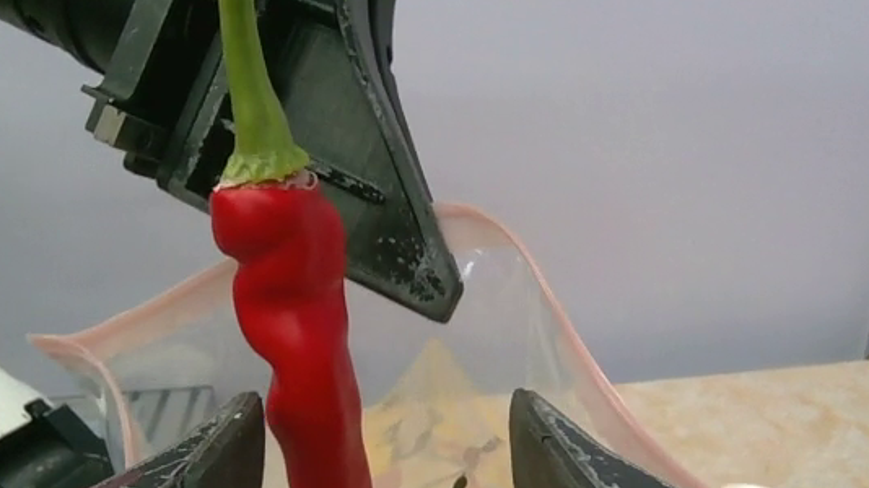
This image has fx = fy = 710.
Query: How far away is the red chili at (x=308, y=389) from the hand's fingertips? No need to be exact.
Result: Approximately 2 cm.
